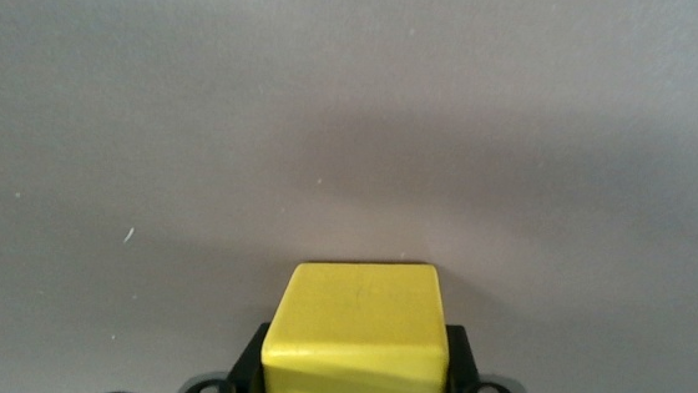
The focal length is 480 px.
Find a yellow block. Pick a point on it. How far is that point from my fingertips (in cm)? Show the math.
Where the fingertips would meet: at (365, 352), depth ≈ 16.4 cm
Yellow block: at (353, 354), depth ≈ 12.9 cm
Ahead = object depth − fingertip depth = 12.9 − 16.4 = -3.5 cm
Right of the fingertips ≈ -0.1 cm
Down from the fingertips ≈ -1.2 cm
Distance = √(ahead² + right² + down²) = √((-3.5)² + (-0.1)² + (-1.2)²) = 3.7 cm
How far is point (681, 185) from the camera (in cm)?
16.4
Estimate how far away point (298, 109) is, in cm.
15.8
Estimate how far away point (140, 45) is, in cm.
15.2
